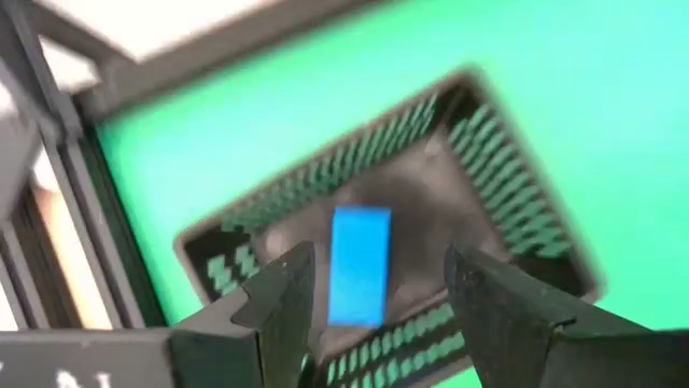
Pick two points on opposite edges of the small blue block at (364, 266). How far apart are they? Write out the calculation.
Physical size ~ 2.9 cm
Endpoints: (331, 265), (387, 268)
Size in the image = sqrt((387 - 331)**2 + (268 - 265)**2) = 56 px
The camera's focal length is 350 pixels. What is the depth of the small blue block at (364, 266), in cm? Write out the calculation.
Depth = focal length * physical size / size in the image = 350 * 2.9 / 56 = 18.1 cm
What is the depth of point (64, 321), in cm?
18.8
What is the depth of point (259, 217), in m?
0.178
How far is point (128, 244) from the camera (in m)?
0.200
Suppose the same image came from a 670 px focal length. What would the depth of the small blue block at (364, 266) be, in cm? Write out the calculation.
Depth = focal length * physical size / size in the image = 670 * 2.9 / 56 = 34.7 cm
